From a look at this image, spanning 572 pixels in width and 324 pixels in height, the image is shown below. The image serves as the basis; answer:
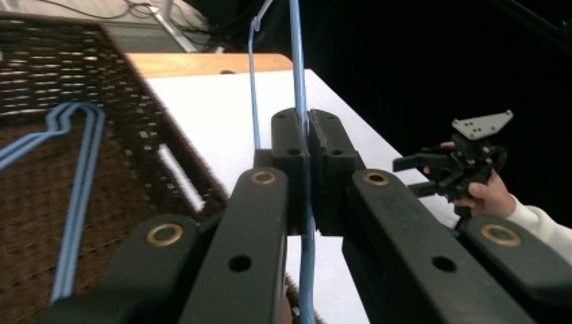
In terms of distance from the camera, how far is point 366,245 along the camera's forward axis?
3.09 inches

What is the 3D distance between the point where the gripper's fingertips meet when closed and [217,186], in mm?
140

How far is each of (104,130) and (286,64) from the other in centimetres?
52.9

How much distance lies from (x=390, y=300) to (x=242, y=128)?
44.3 centimetres

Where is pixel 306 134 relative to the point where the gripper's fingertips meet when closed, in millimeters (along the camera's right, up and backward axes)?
(3, 6, -4)

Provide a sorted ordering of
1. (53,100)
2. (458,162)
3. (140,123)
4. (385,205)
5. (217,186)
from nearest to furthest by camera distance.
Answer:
1. (385,205)
2. (217,186)
3. (140,123)
4. (53,100)
5. (458,162)

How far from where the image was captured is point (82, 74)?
336mm

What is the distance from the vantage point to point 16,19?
26.5cm

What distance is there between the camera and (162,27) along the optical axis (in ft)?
6.249

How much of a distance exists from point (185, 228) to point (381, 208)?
0.044 m

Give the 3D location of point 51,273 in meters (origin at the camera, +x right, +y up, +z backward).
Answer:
(-0.194, -0.092, -0.241)

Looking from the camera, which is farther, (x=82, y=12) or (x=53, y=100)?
(x=82, y=12)

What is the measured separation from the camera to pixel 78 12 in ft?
5.287

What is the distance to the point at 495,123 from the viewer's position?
43.1 cm

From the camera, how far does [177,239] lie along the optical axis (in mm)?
60

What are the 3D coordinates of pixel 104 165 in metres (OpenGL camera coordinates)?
(-0.204, -0.004, -0.327)

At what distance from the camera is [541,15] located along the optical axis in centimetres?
104.2

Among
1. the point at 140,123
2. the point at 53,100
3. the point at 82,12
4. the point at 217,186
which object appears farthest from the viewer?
the point at 82,12

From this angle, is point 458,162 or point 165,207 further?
point 458,162

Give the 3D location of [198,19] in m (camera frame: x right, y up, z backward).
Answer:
(-0.654, 1.070, -2.186)

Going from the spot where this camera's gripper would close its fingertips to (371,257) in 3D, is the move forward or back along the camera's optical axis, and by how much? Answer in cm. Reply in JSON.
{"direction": "back", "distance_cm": 3.1}

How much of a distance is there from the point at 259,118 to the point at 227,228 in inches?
18.75

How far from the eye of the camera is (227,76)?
57.4cm

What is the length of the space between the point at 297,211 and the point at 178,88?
1.483ft

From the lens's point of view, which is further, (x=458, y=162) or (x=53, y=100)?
(x=458, y=162)

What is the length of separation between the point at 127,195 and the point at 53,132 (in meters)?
0.108

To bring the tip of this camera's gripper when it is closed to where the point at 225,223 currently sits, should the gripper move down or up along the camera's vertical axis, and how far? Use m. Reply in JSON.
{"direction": "down", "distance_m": 0.018}
